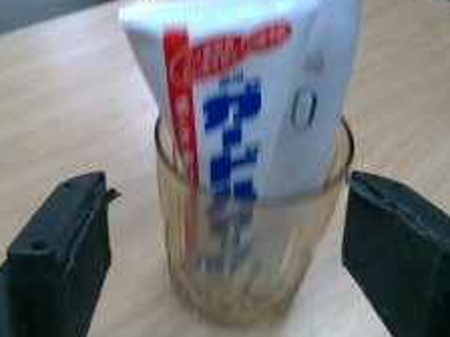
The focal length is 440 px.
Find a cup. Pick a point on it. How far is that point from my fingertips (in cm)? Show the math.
Where the fingertips would meet: pixel (218, 207), depth ≈ 11.4 cm
Cup: pixel (242, 241), depth ≈ 16.2 cm
Forward = object depth - fingertip depth = 16.2 - 11.4 = 4.8 cm
Right of the fingertips ≈ 1.3 cm
Down from the fingertips ≈ 1.6 cm
Straight-line distance = √(forward² + right² + down²) = √(4.8² + 1.3² + 1.6²) = 5.2 cm
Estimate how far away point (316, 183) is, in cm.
17.1
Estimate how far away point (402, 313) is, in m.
0.080
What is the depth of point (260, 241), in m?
0.162
